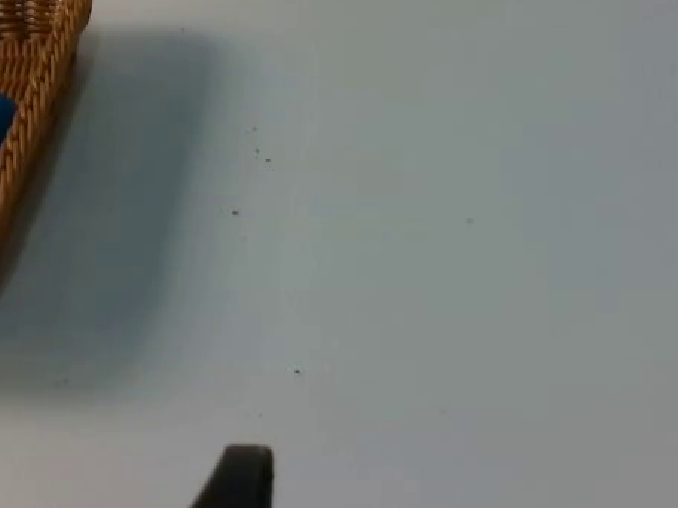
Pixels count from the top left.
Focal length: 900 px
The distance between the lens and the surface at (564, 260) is 50.6 centimetres.
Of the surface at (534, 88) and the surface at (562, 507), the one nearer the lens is the surface at (562, 507).
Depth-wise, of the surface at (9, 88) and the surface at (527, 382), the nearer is the surface at (527, 382).
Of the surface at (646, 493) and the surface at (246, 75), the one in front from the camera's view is the surface at (646, 493).
